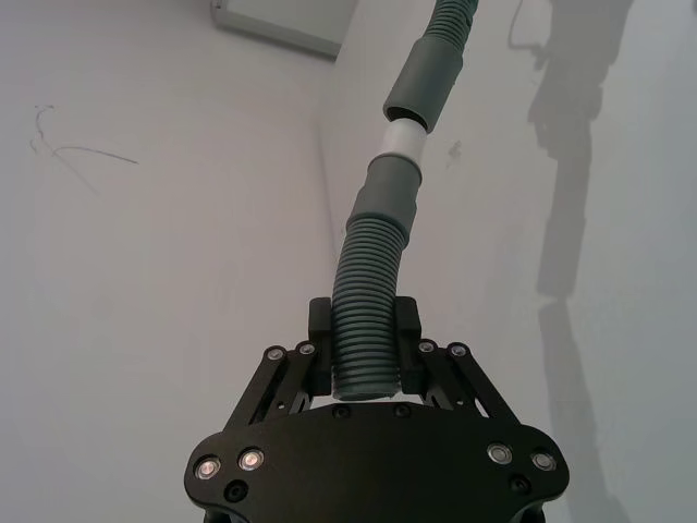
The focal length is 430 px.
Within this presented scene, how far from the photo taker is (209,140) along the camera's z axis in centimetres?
72.2

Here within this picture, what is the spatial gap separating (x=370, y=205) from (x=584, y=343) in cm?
13.6

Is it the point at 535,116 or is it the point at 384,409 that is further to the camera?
the point at 535,116

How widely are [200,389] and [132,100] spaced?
0.504 m

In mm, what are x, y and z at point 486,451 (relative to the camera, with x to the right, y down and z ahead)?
(34, 46, 105)

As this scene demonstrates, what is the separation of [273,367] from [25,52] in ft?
2.637

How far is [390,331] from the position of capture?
0.160 metres

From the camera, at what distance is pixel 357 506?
0.307 feet

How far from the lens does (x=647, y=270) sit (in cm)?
20.0

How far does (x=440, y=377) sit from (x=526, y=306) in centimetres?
13.9

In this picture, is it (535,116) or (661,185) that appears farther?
(535,116)

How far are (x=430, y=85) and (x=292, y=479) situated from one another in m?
0.167

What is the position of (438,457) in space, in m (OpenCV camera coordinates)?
(0.022, 0.047, 0.104)

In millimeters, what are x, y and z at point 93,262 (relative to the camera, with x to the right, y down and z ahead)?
(-314, -2, 525)

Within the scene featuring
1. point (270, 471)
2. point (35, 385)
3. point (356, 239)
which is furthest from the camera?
point (35, 385)

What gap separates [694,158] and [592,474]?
0.503 ft

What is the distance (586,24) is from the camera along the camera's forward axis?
0.276 metres

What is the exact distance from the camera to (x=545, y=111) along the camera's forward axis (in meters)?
0.289

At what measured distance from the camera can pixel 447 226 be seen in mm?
353

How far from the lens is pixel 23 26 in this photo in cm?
69.9

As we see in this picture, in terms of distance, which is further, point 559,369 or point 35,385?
point 35,385

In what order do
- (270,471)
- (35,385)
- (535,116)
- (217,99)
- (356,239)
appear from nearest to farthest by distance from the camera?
(270,471)
(356,239)
(535,116)
(35,385)
(217,99)

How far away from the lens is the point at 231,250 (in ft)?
2.017
